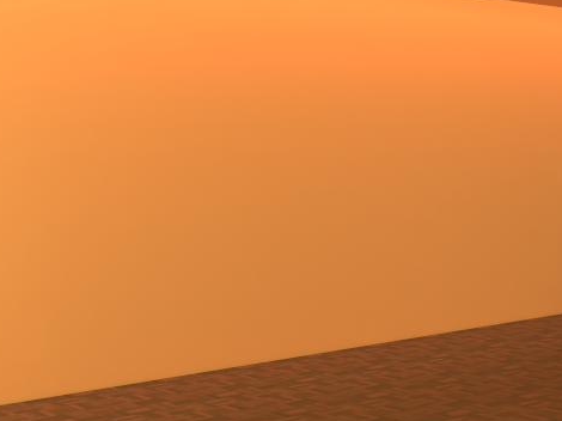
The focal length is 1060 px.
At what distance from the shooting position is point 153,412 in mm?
3927

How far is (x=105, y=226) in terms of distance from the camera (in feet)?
14.4

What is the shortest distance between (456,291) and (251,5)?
6.51ft

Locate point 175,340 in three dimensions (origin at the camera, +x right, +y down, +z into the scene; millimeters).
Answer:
(-463, 567, 4606)

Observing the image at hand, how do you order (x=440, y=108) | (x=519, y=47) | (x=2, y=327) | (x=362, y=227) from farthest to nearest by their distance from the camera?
(x=519, y=47) → (x=440, y=108) → (x=362, y=227) → (x=2, y=327)

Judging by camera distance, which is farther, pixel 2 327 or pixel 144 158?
pixel 144 158

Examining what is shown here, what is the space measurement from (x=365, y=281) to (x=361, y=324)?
0.22 m

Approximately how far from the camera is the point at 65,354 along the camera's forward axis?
14.0ft

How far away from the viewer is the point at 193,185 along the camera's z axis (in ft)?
15.3

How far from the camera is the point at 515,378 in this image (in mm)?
4463

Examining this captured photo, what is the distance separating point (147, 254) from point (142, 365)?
1.56 feet

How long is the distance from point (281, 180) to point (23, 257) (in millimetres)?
1357

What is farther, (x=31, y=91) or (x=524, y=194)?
(x=524, y=194)

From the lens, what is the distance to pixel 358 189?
5.30 meters

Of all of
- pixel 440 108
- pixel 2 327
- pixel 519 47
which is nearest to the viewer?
pixel 2 327

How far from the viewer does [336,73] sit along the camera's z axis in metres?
5.19

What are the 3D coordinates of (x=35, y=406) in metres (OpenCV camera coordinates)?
(-0.95, 0.76, 4.06)

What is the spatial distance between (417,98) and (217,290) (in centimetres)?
159

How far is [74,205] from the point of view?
4.28 metres

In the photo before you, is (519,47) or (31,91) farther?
(519,47)

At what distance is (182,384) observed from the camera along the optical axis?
175 inches

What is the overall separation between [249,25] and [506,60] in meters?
1.83

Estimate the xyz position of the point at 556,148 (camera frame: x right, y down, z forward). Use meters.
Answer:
(1.63, -0.36, 6.33)
